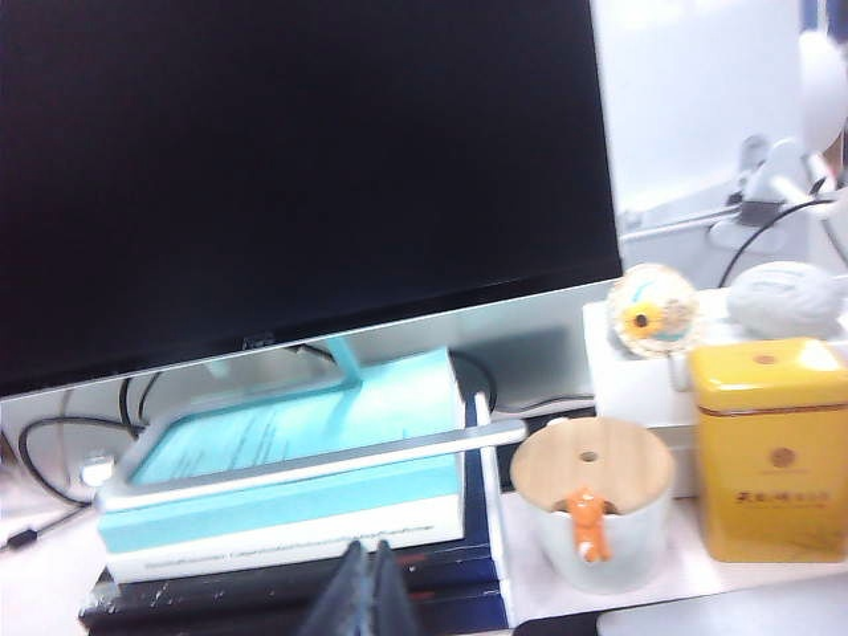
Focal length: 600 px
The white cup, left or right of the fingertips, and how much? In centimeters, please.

right 9.7 centimetres

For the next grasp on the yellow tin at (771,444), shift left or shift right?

right

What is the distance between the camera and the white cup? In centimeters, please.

about 34.3 centimetres

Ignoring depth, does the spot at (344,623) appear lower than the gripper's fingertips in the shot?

yes

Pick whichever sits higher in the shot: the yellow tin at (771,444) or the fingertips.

the yellow tin at (771,444)

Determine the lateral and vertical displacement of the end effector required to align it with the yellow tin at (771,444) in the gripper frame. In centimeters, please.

right 20.7 centimetres; down 17.2 centimetres

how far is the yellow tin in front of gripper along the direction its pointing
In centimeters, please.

about 20.9 centimetres

